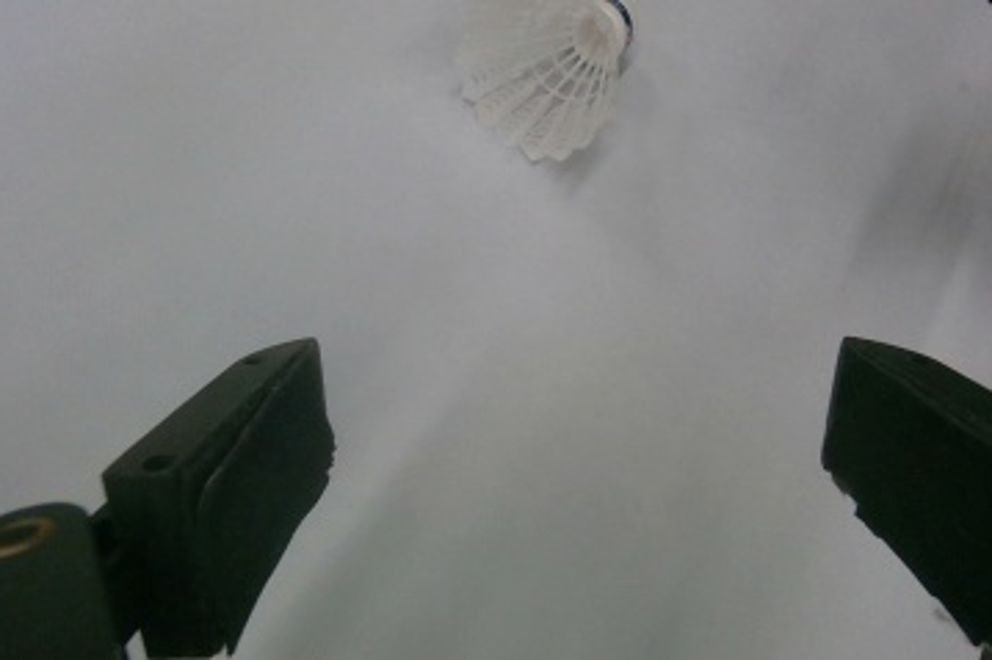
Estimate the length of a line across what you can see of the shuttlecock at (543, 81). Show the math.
Real size ≈ 6.6 cm
Edge pixels: (462, 81), (617, 81)
Size in the image = 617 − 462 = 155 px
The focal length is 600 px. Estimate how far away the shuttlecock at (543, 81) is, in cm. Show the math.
Distance = focal length × real size / size in the image = 600 × 6.6 / 155 = 25.5 cm
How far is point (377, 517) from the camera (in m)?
0.179
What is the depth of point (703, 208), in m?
0.251
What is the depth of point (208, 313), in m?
0.186
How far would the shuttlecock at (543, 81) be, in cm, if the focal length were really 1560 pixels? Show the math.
Distance = focal length × real size / size in the image = 1560 × 6.6 / 155 = 66.4 cm
